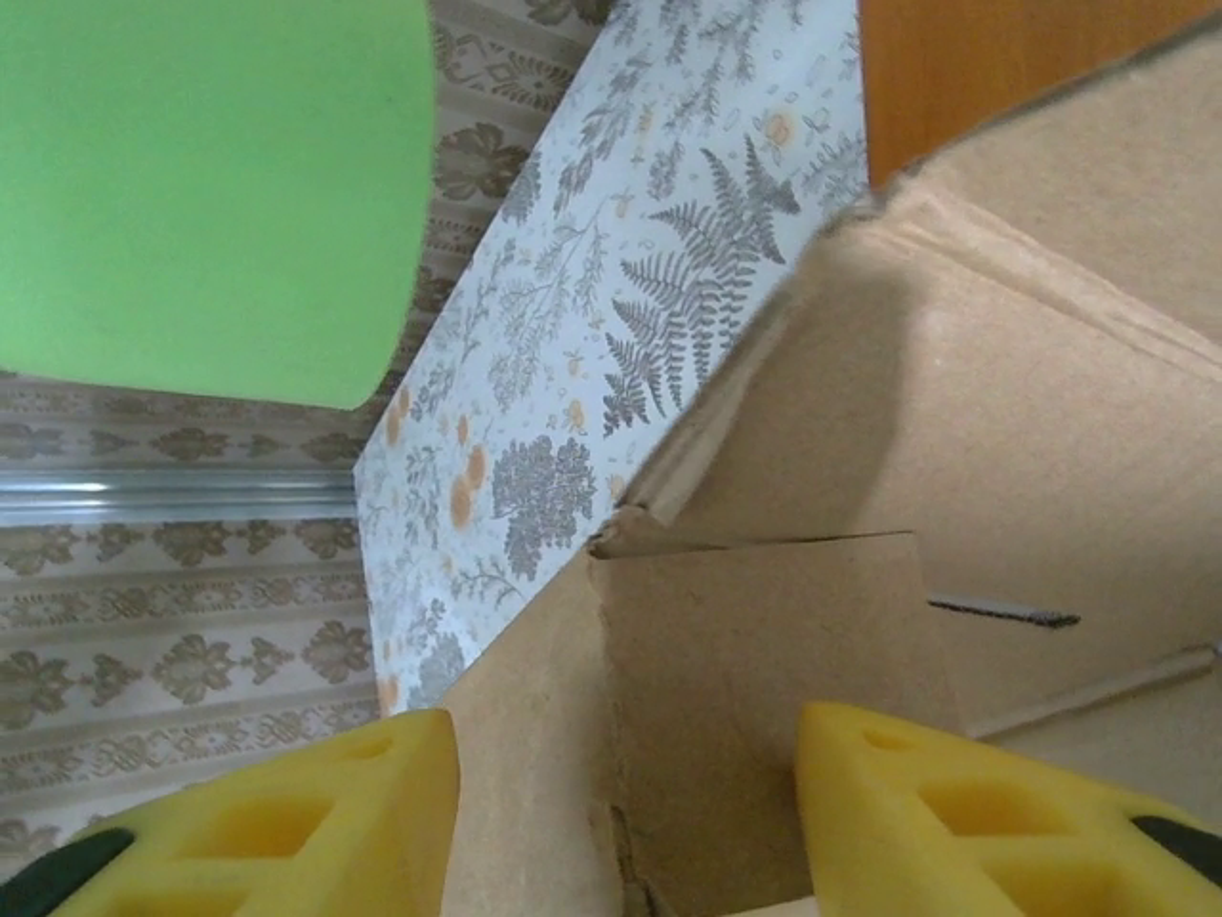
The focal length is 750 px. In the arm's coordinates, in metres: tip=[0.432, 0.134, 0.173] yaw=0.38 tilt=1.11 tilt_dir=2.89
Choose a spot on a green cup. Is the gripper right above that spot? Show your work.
Green cup: at (210, 191)
Spot straight below the gripper: (626, 742)
Offset right in the picture ≈ -0.028 m
Offset up in the picture ≈ 0.074 m
Picture right, in the arm's axes = (cos(yaw), sin(yaw)) = (cos(0.38), sin(0.38)) = (0.929, 0.371)
Picture up, in the arm's axes = (-sin(yaw), cos(yaw)) = (-0.371, 0.929)
Move = offset right × picture right + offset up × picture up = -0.028 × (0.929, 0.371) + 0.074 × (-0.371, 0.929) = (-0.053, 0.058) m
Goal = tip + move = (0.432, 0.134) + (-0.053, 0.058) = (0.379, 0.192) m
Length of the move = √((-0.053)² + 0.058²) = 0.079 m
Lined up (within 0.02 m)? 0.079 ≥ 0.02, so no
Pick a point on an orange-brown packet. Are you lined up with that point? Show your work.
Orange-brown packet: at (995, 58)
Spot straight below the gripper: (626, 742)
Offset right in the picture ≈ -0.018 m (measured parallel to the ground, though from here the point appears right of the landing spot)
Offset up in the picture ≈ 0.152 m
Picture right, in the arm's axes = (cos(yaw), sin(yaw)) = (cos(0.38), sin(0.38)) = (0.929, 0.371)
Picture up, in the arm's axes = (-sin(yaw), cos(yaw)) = (-0.371, 0.929)
Move = offset right × picture right + offset up × picture up = -0.018 × (0.929, 0.371) + 0.152 × (-0.371, 0.929) = (-0.073, 0.135) m
Goal = tip + move = (0.432, 0.134) + (-0.073, 0.135) = (0.359, 0.269) m
Length of the move = √((-0.073)² + 0.135²) = 0.153 m
Lined up (within 0.02 m)? 0.153 ≥ 0.02, so no
